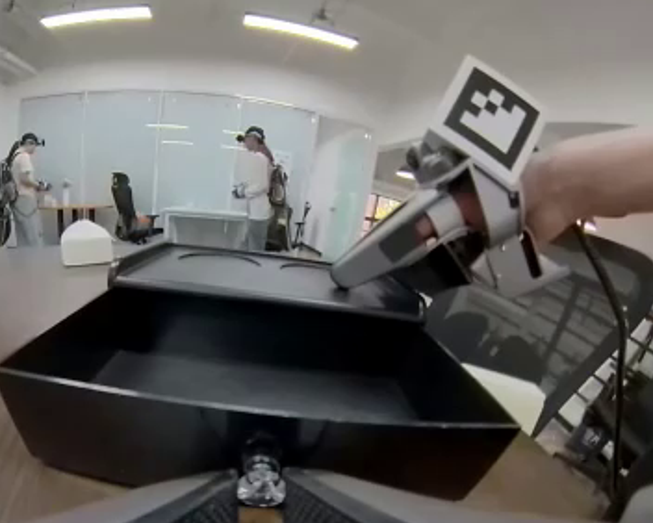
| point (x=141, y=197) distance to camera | 341cm. |
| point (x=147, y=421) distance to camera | 8cm. |
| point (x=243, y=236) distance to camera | 365cm. |
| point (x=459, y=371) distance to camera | 17cm. |
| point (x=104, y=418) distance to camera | 8cm. |
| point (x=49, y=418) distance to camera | 7cm. |
